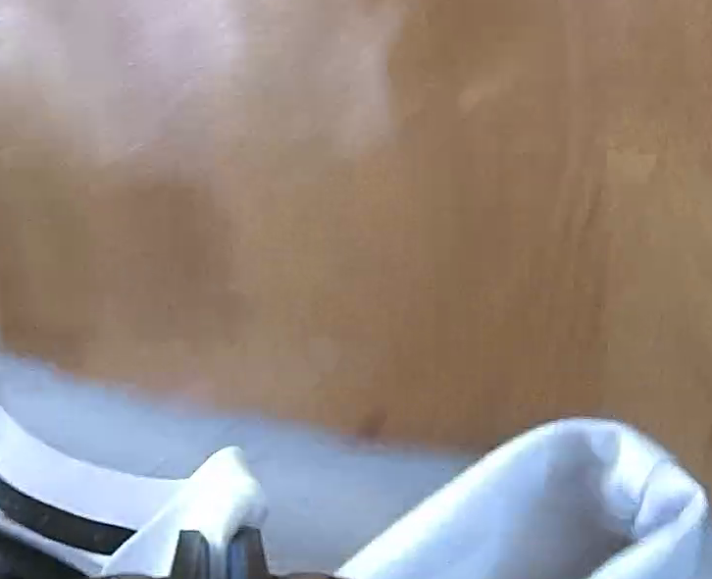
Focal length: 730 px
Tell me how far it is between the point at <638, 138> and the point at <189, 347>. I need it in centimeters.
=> roughly 34.9 centimeters
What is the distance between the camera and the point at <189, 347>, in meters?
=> roughly 0.534 meters
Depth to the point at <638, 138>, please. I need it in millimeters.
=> roughly 343 millimeters
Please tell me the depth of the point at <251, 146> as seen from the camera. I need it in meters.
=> roughly 0.467 meters
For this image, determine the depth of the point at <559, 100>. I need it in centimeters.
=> roughly 36.1 centimeters
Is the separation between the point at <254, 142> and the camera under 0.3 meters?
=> no
